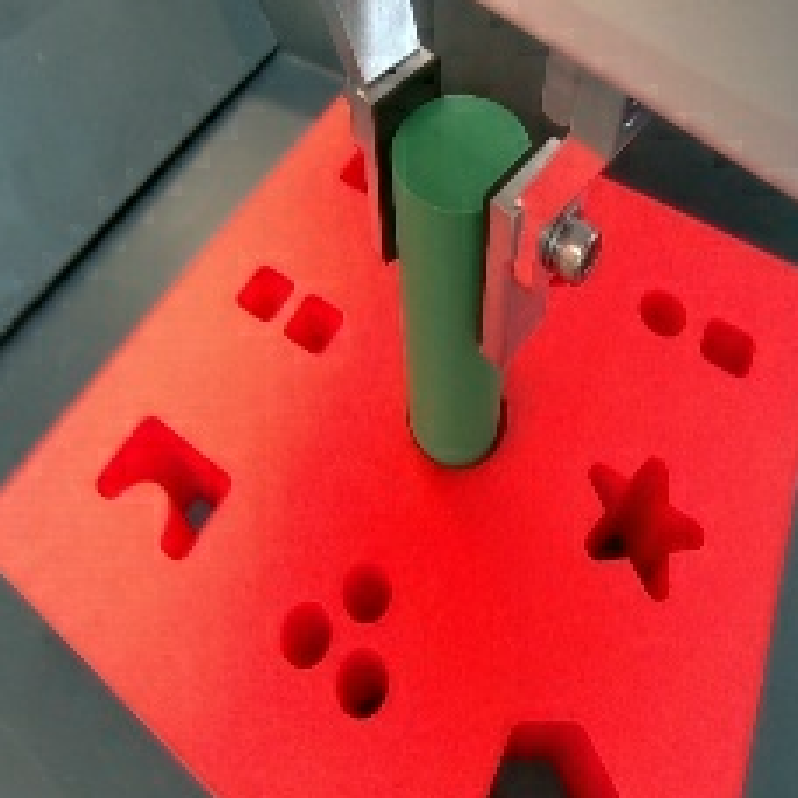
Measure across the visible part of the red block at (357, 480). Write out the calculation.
Actual size ≈ 24.5 cm
Endpoints: (56, 426), (782, 558)
Size in pixels = sqrt((782 - 56)^2 + (558 - 426)^2) = 738 px
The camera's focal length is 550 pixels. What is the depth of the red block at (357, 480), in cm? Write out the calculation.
Distance from the camera = focal length * actual size / size in pixels = 550 * 24.5 / 738 = 18.3 cm
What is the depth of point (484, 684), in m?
0.154
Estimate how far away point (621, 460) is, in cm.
18.4
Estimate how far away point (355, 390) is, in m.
0.197
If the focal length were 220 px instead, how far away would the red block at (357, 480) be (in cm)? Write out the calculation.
Distance from the camera = focal length * actual size / size in pixels = 220 * 24.5 / 738 = 7.3 cm
